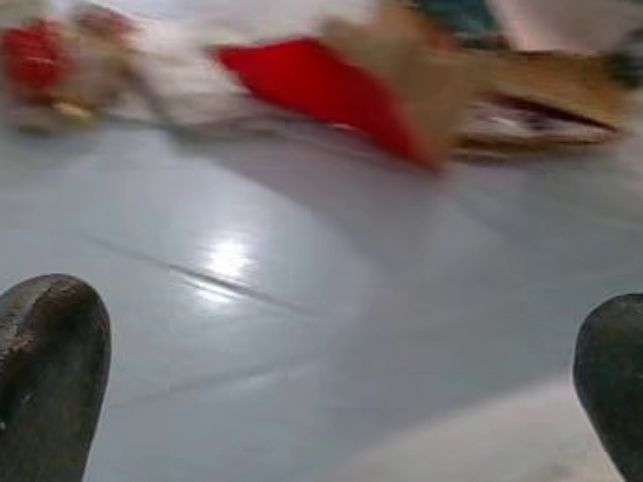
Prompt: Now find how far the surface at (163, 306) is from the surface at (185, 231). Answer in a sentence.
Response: Between the surface at (185, 231) and the surface at (163, 306), the distance is 1.6 inches.

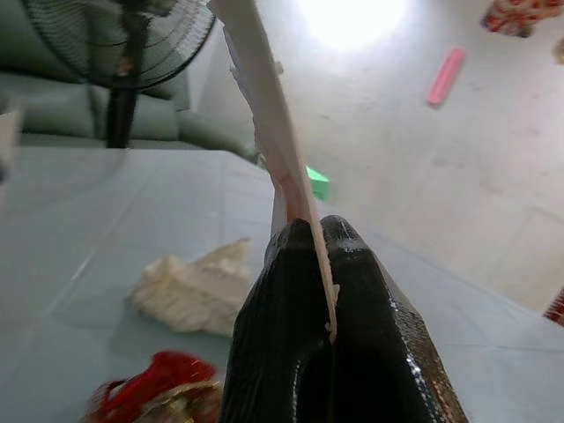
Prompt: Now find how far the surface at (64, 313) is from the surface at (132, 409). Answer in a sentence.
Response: Between the surface at (132, 409) and the surface at (64, 313), the distance is 4.5 inches.

